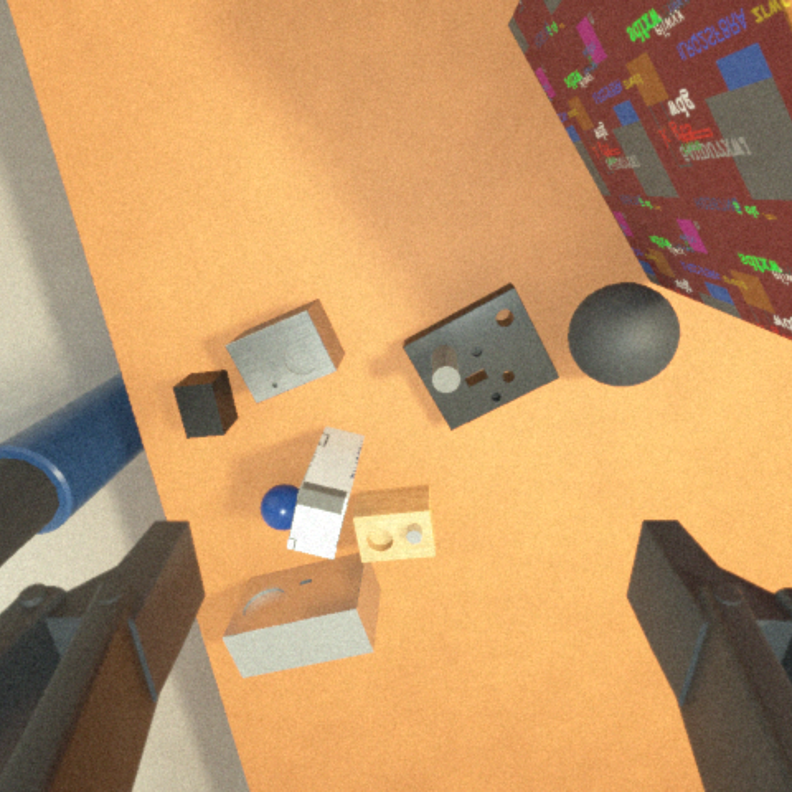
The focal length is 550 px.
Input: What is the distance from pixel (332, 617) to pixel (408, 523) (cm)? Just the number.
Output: 9.7
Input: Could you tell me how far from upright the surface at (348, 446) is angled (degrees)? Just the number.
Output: 0
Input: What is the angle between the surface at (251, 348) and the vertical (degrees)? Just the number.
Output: 90
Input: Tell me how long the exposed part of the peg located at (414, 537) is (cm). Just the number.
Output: 1.1
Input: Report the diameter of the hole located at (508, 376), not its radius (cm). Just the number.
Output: 1.0
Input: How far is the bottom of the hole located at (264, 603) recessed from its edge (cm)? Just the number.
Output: 0.3
